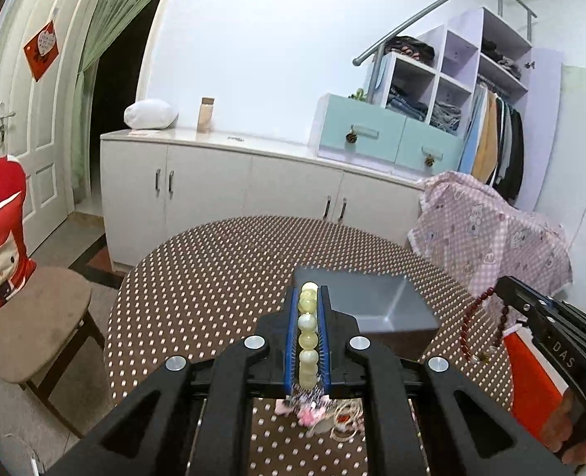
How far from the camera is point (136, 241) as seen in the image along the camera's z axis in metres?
1.12

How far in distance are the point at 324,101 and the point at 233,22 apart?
2.566 ft

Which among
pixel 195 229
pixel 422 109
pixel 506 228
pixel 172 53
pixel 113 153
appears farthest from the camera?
pixel 172 53

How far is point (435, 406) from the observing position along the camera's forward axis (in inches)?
1.78

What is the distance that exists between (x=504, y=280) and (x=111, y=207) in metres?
1.39

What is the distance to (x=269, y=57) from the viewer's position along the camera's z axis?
114.7cm

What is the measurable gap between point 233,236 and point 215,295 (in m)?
0.15

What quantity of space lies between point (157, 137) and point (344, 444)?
1181 mm

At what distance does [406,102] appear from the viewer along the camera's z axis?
3.166 ft

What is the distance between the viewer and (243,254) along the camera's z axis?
15.37 inches

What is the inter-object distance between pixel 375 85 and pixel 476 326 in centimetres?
107.1

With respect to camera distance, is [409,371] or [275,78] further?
[275,78]

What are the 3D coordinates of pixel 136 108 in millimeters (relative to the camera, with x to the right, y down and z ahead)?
(-835, -670, 1029)

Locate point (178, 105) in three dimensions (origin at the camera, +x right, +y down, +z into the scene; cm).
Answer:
(-68.6, -77.1, 124.7)

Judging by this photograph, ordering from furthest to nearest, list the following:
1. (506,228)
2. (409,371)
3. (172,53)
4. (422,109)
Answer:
(172,53) > (422,109) > (506,228) > (409,371)

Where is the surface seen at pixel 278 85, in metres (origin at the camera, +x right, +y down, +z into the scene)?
(-0.090, -0.835, 1.223)

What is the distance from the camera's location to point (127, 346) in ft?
0.64

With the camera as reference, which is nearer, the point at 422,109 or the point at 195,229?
the point at 195,229

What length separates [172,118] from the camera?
1212 millimetres

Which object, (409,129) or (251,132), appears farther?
(251,132)

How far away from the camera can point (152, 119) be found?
1095mm

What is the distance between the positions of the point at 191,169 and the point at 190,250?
0.72 m

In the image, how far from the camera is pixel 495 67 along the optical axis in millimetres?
831
